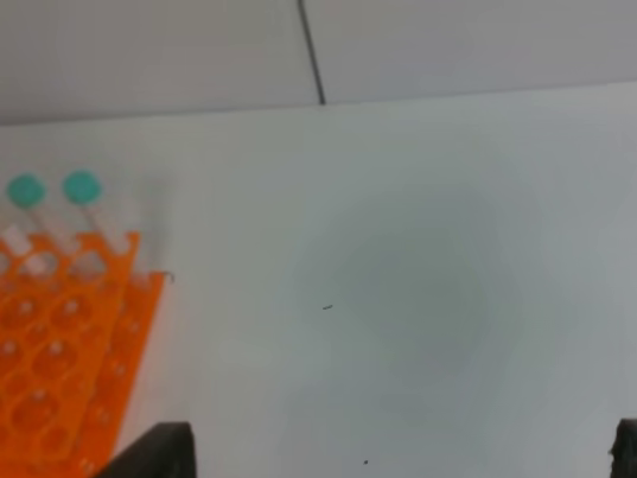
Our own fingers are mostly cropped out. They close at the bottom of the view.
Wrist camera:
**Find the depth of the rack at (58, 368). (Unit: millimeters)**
438

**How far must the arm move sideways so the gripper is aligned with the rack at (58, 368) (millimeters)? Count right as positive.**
-188

